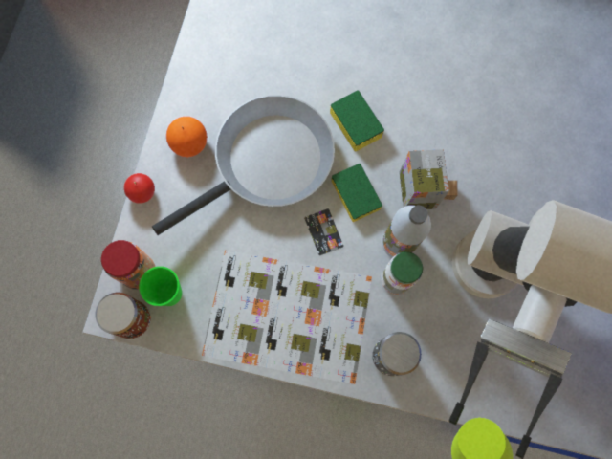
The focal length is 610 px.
i need the depth for the pan at pixel (267, 155)
Report lengths in meters. Reply in plain English.

From the lens, the pan at pixel (267, 155) is about 1.27 m away.

Compare the depth of the point at (35, 3) and the jar at pixel (125, 263). Which is farther? Reply in plain English.

As for the point at (35, 3) and the jar at pixel (125, 263), the farther away is the point at (35, 3).

Taking depth into account, what's the distance between the jar at pixel (125, 263) and the pan at pixel (267, 155)? Report lengths in meters. Reply in plain English.

The direct distance between the jar at pixel (125, 263) and the pan at pixel (267, 155) works out to 0.37 m.

between the point at (218, 95) and the can at pixel (397, 354) which is further from camera
Reply in plain English.

Of the point at (218, 95) and the can at pixel (397, 354), the more remote from the camera is the point at (218, 95).

How much distance separates the camera from the point at (50, 93)? Report lengths in meters. Reply in plain English.

In camera coordinates, the point at (50, 93) has a depth of 2.15 m.

Find out if the point at (346, 375) is farther than 2.1 m from the camera

nope

How far is the can at pixel (397, 354) located from the point at (346, 375)? Report lengths in meters. Reply in plain English.

The direct distance between the can at pixel (397, 354) and the point at (346, 375) works out to 0.14 m.

Camera-to-point at (382, 280) range? Report lengths in meters. Reply in plain English.

Judging by eye, the point at (382, 280) is 1.19 m from the camera.

